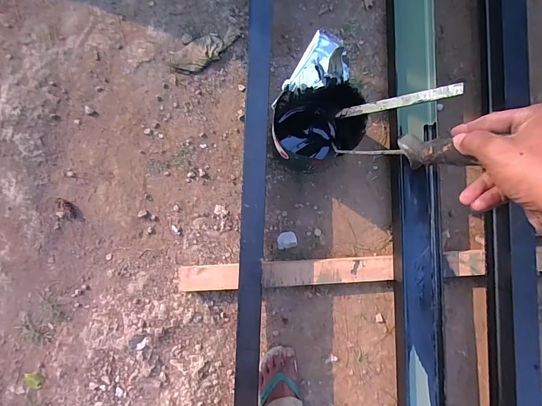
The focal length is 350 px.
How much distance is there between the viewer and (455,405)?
3.011 ft

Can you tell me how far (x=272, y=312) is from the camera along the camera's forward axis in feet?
3.017

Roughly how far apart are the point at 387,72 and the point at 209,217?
607mm

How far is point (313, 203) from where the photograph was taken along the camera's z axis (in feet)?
3.024

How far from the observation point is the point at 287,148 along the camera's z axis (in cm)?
92.3

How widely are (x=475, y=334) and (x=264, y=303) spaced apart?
550 millimetres

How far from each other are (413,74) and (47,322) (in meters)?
1.131

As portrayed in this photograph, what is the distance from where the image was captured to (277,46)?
3.065 ft

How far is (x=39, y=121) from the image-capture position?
935mm

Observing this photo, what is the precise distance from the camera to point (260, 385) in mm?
891

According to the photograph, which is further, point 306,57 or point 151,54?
point 151,54

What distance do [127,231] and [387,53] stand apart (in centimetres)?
83.3

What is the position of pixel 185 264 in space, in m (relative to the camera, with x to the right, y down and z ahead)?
(-0.230, 0.165, 0.923)

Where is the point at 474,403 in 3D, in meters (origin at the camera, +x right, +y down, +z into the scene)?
(0.519, 0.516, 0.918)

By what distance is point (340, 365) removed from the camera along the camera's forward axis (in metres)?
0.913

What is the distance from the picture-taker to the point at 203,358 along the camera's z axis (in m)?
0.909

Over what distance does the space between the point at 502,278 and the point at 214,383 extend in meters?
0.762

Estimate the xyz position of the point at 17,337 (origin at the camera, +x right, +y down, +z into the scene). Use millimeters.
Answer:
(-666, 354, 889)

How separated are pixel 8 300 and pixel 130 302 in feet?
1.069

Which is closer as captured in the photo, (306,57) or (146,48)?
(306,57)
